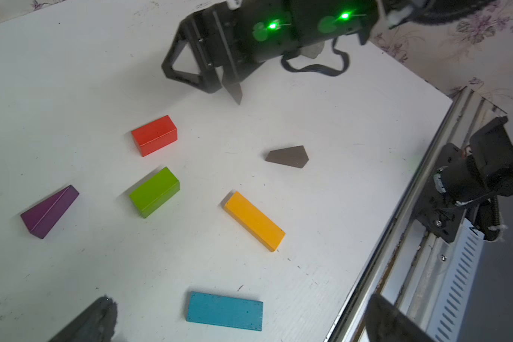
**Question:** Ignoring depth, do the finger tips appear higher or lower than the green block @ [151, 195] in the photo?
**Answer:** lower

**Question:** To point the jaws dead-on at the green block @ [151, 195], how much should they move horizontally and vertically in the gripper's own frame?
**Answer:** left by 11.7 centimetres, down by 9.6 centimetres

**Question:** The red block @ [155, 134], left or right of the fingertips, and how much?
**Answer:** left by 12.5 centimetres

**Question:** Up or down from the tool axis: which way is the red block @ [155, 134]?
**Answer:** down

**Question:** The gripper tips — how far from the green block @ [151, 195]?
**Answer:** 26.5 centimetres

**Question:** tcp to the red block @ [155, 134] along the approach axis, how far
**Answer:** 29.1 centimetres

